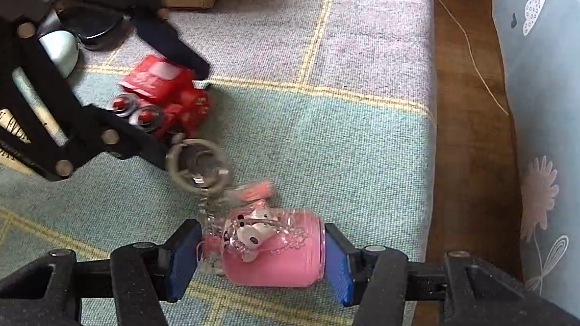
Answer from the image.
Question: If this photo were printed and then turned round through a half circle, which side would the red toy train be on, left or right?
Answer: right

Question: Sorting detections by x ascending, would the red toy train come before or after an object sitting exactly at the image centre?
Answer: before

